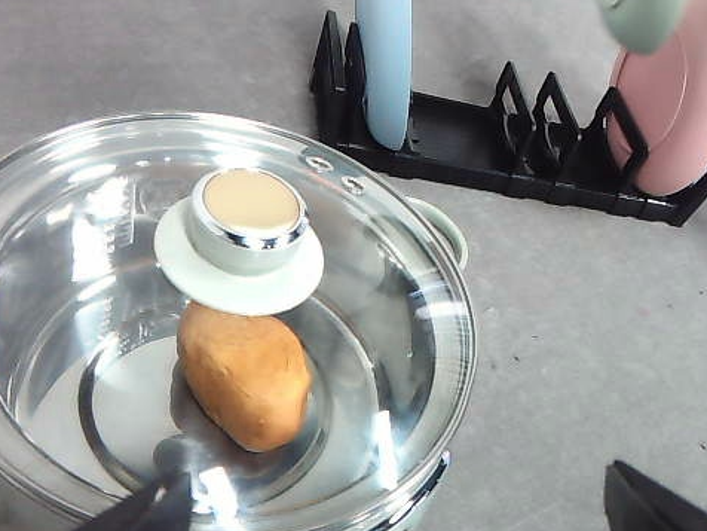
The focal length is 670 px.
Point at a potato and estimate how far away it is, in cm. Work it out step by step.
Pixel: (245, 369)
Edge pixels: (183, 369), (307, 393)
Size in pixels = √((307 − 183)² + (393 − 369)²) = 126 px
Actual size ≈ 6.7 cm
Depth = focal length × actual size ÷ size in pixels = 670 × 6.7 ÷ 126 = 35.6 cm
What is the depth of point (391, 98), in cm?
54.2
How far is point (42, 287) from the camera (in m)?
0.339
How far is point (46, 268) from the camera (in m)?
0.338
